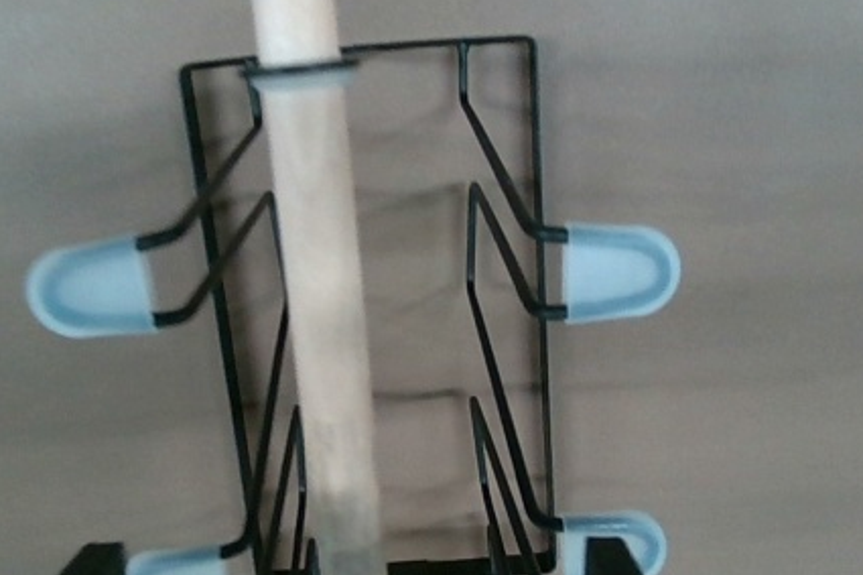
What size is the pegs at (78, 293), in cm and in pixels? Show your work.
Actual size: about 2.5 cm
Opposite edges: (27, 301), (150, 283)
Size in the image = sqrt((150 - 27)^2 + (301 - 283)^2) = 124 px
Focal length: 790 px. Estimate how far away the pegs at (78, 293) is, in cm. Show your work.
Distance = focal length * actual size / size in the image = 790 * 2.5 / 124 = 15.9 cm
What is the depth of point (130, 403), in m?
0.33
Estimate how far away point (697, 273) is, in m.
0.32
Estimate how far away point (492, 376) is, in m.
0.33
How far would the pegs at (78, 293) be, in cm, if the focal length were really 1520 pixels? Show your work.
Distance = focal length * actual size / size in the image = 1520 * 2.5 / 124 = 30.6 cm
